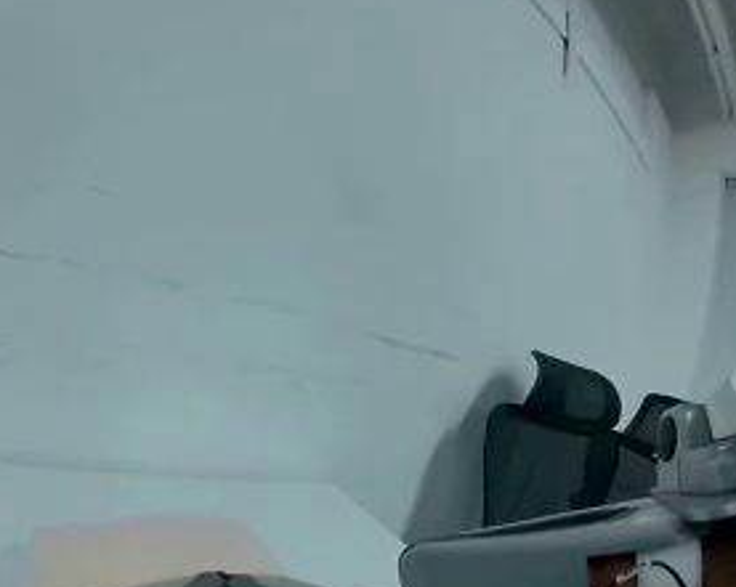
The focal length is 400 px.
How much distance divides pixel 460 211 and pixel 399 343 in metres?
0.337

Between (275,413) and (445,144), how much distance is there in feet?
2.198

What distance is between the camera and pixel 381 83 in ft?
2.589

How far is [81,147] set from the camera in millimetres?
454

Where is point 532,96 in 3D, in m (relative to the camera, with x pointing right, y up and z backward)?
(0.480, 0.552, -1.156)

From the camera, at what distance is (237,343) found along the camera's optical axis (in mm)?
625

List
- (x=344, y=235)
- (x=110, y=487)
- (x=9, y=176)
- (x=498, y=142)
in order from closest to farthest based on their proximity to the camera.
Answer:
1. (x=9, y=176)
2. (x=110, y=487)
3. (x=344, y=235)
4. (x=498, y=142)

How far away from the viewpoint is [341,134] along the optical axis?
734 millimetres

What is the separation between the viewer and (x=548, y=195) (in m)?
1.224

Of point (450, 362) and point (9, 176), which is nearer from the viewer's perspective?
point (9, 176)

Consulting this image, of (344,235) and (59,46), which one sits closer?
(59,46)

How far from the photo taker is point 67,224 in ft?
1.469

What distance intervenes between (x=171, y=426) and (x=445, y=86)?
0.894 metres

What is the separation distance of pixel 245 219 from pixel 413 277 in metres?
0.385

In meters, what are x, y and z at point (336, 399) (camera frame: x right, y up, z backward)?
(-0.056, -0.203, -0.765)

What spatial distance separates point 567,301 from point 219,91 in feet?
3.930

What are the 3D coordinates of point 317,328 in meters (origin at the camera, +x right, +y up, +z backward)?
(-0.088, -0.061, -0.725)

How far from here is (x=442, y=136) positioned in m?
0.908

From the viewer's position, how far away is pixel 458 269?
967mm

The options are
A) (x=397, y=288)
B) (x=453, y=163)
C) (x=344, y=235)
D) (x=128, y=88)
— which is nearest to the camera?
(x=128, y=88)

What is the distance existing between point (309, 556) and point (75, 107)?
70.8 cm

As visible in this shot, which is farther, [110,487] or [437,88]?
[437,88]

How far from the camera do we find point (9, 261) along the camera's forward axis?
39.6 centimetres
